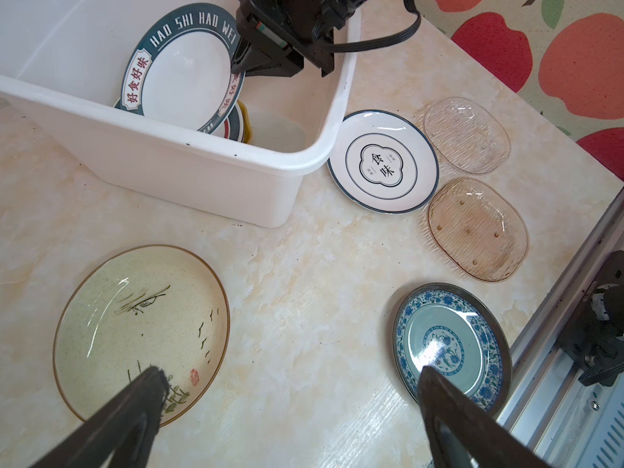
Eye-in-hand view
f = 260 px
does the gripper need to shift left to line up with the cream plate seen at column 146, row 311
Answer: Yes
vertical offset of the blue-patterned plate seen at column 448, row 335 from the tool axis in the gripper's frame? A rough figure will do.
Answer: 18 cm down
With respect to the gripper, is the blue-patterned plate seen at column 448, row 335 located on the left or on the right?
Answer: Right
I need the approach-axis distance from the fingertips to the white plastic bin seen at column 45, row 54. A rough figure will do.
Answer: 27 cm
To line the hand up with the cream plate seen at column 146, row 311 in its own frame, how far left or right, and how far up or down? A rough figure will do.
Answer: 17 cm left, 13 cm down
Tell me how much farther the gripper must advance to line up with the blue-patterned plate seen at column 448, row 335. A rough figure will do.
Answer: 18 cm
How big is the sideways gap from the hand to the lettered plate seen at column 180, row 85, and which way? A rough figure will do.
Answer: 13 cm left
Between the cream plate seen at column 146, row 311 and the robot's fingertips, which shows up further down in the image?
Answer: The robot's fingertips
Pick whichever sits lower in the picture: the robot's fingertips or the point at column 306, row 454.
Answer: The point at column 306, row 454
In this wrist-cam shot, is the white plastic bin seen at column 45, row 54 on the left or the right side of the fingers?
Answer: Left
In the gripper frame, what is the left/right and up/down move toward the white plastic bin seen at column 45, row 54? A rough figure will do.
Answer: 26 cm left, 12 cm up
